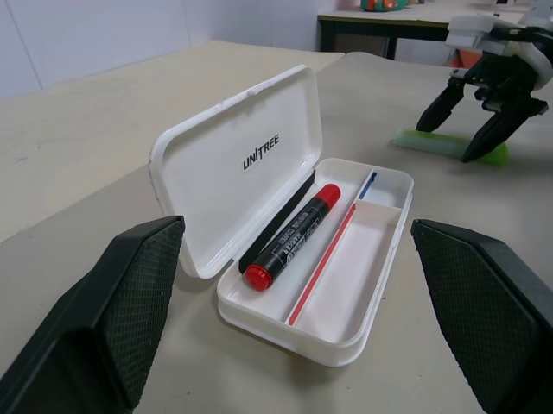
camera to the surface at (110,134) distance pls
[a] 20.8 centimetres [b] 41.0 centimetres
b
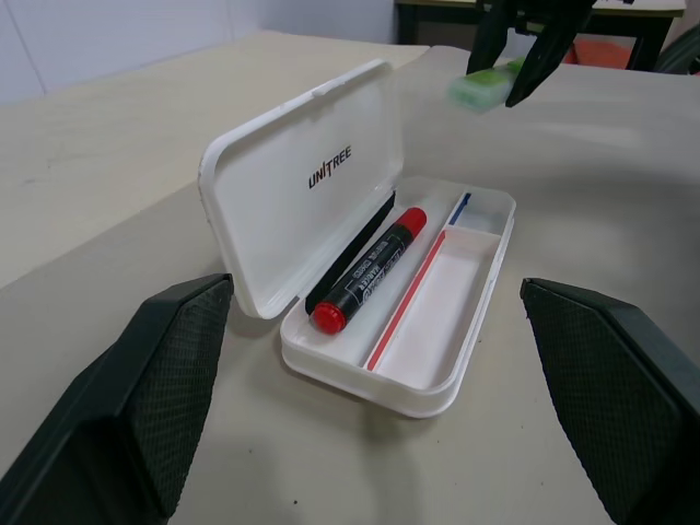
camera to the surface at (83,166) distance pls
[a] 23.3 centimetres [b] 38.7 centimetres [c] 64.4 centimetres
b
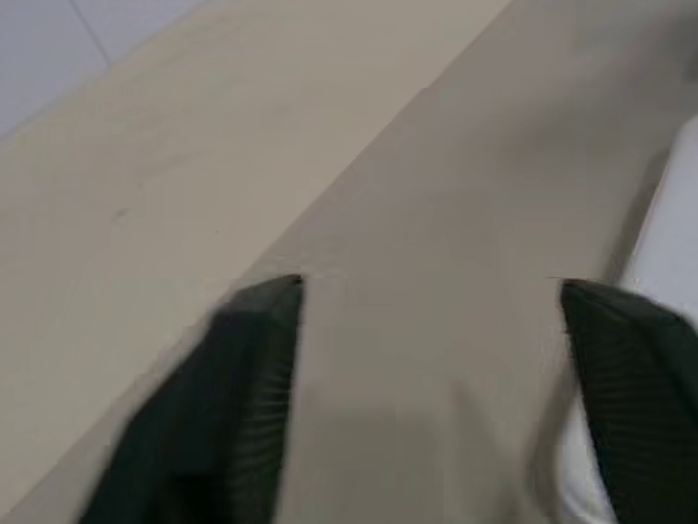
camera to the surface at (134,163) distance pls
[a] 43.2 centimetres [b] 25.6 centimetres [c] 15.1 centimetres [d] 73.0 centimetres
a
